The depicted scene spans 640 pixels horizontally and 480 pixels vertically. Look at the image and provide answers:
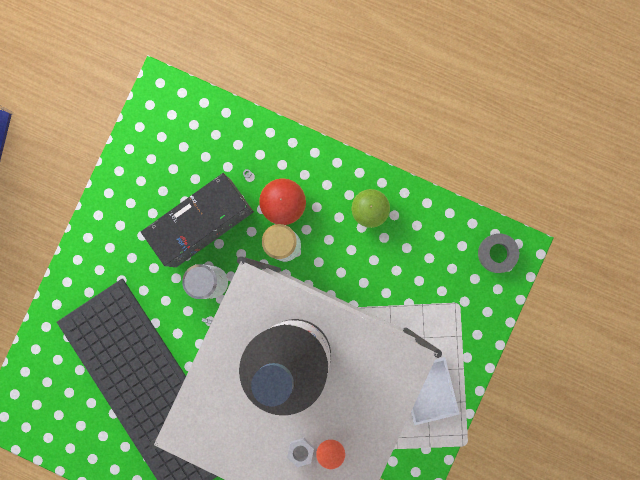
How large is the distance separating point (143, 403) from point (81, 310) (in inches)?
7.27

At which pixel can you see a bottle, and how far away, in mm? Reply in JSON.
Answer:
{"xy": [285, 367], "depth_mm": 663}

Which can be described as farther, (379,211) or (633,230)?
(633,230)

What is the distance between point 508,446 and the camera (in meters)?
2.177

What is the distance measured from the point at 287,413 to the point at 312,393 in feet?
0.099

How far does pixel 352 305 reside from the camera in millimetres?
1462

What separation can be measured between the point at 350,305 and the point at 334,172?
0.223 meters

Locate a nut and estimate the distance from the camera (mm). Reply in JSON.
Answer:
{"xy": [297, 460], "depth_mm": 930}

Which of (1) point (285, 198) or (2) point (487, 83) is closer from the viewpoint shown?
(1) point (285, 198)

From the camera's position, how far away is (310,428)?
0.944 meters

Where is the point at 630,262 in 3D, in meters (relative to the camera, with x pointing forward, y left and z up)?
(2.192, -0.767, -0.056)

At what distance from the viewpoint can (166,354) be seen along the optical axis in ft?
4.787

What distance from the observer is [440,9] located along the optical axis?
2.240 meters

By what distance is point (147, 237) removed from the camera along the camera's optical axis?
1.384m

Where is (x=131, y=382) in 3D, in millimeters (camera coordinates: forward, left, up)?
(1456, 309, -234)

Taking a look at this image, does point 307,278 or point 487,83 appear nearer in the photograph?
point 307,278

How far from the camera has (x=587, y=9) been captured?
2.228 m

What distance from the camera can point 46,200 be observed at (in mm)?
2245

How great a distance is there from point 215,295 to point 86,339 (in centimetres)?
24.1
